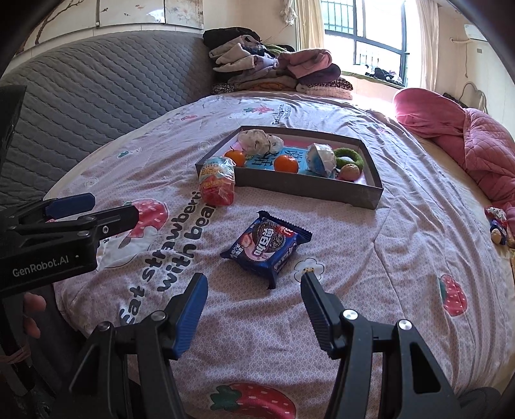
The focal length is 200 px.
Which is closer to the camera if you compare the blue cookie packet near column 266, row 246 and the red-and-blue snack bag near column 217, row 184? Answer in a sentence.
Looking at the blue cookie packet near column 266, row 246 and the red-and-blue snack bag near column 217, row 184, what sits nearer the lens is the blue cookie packet.
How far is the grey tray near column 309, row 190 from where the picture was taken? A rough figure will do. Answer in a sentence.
The depth of the grey tray near column 309, row 190 is 280 mm.
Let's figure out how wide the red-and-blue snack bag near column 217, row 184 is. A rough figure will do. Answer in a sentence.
The red-and-blue snack bag near column 217, row 184 has a width of 49 mm.
